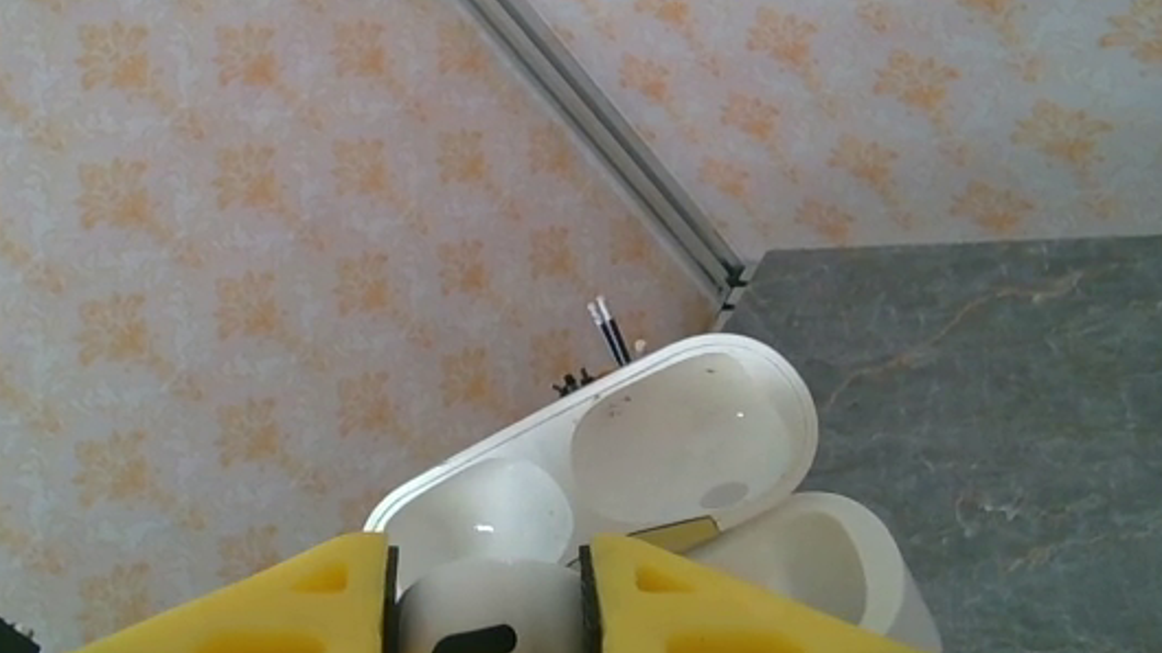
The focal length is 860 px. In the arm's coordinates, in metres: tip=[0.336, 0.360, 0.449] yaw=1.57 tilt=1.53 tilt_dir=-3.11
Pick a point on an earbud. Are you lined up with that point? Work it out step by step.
Earbud: pixel (479, 634)
Spot straight below the gripper: (501, 580)
Offset right in the image ≈ 0.002 m
Offset up in the image ≈ -0.011 m
Image right, in the arm's axes = (cos(yaw), sin(yaw)) = (cos(1.57), sin(1.57)) = (0.001, 1.000)
Image up, in the arm's axes = (-sin(yaw), cos(yaw)) = (-1.000, 0.001)
Move = offset right × image right + offset up × image up = 0.002 × (0.001, 1.000) + (-0.011) × (-1.000, 0.001) = (0.011, 0.002) m
Goal = tip + move = (0.336, 0.360) + (0.011, 0.002) = (0.347, 0.362) m
Length of the move = √(0.011² + 0.002²) = 0.011 m
Lined up (within 0.02 m)? 0.011 < 0.02, so yes
